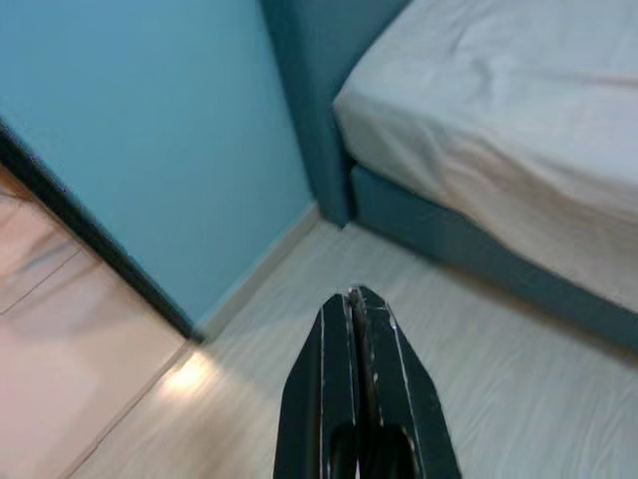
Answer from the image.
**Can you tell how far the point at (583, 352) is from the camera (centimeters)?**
79.1 centimeters

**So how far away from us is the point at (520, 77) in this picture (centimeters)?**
64.4 centimeters

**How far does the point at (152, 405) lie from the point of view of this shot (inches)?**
34.6 inches

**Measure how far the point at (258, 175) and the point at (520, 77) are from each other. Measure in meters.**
0.500 meters

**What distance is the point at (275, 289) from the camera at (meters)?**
0.981 meters

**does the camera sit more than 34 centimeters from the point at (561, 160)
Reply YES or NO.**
YES

